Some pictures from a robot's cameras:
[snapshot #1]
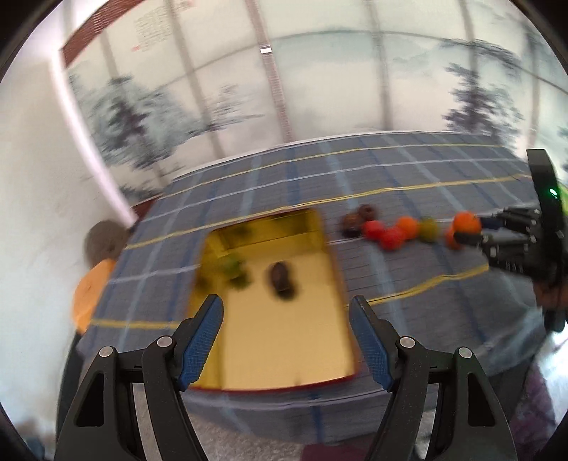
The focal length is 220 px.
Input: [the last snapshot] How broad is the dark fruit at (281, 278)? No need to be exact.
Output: 1 in
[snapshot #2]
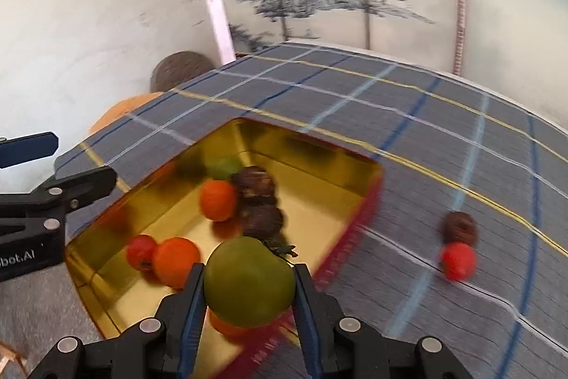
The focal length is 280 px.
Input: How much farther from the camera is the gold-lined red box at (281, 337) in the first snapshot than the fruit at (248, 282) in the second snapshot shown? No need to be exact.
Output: 6 in
